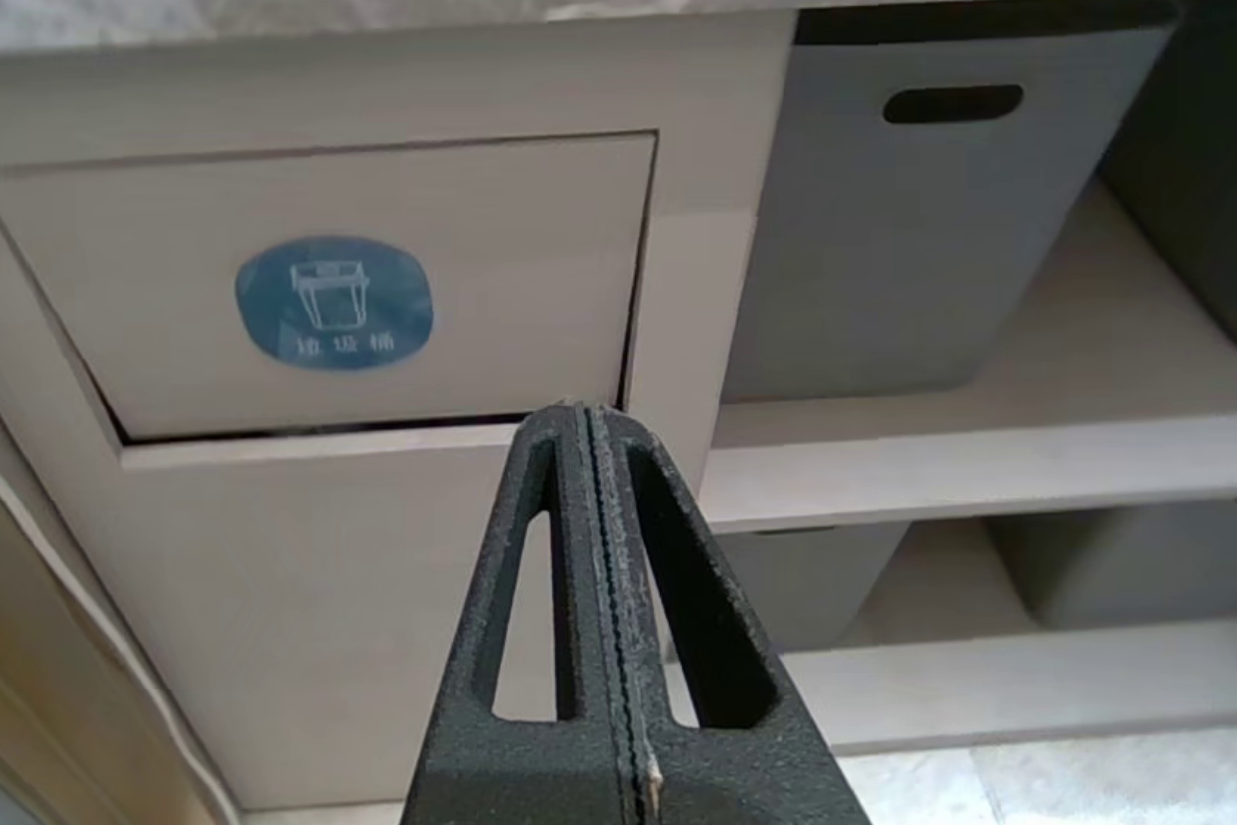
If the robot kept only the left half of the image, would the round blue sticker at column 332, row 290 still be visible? Yes
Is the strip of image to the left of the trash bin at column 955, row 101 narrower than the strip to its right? No
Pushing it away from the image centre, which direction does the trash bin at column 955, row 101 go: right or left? Right
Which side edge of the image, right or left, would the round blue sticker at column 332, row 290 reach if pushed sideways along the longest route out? Right
